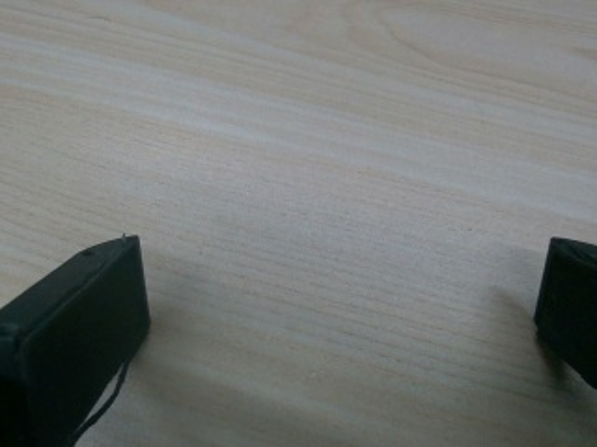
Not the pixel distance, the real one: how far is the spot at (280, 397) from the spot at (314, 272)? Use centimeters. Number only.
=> 3.1
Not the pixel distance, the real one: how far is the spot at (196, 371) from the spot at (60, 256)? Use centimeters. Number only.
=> 4.8
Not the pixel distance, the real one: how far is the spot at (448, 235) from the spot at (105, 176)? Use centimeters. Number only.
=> 9.8
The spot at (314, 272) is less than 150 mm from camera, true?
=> Yes.
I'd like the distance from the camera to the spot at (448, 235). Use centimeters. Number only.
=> 10.8
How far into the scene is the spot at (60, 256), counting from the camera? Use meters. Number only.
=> 0.106
